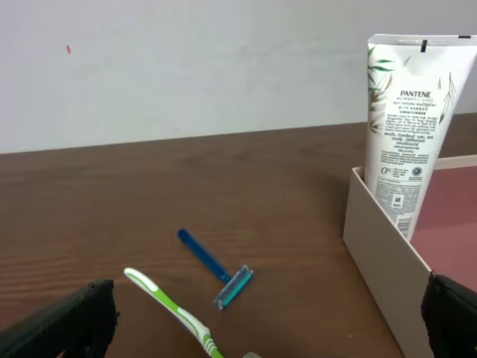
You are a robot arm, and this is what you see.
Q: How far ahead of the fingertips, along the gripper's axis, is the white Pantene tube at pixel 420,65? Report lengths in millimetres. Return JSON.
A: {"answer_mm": 172}
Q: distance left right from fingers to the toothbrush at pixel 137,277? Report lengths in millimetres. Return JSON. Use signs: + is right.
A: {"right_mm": -120}
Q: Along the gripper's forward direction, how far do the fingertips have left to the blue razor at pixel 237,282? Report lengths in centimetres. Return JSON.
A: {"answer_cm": 15.8}
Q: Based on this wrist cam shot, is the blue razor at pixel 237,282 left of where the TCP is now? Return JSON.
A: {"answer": true}
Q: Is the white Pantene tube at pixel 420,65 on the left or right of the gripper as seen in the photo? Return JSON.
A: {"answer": "right"}
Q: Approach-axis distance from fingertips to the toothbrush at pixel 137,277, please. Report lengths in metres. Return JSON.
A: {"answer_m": 0.163}
